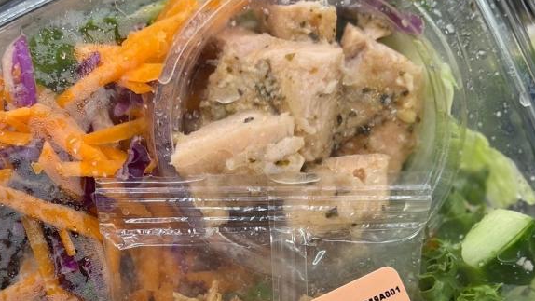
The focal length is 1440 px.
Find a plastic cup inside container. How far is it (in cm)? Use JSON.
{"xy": [349, 6], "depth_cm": 35.3}
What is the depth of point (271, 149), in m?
0.34
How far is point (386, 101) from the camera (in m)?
0.35
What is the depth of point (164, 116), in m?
0.34
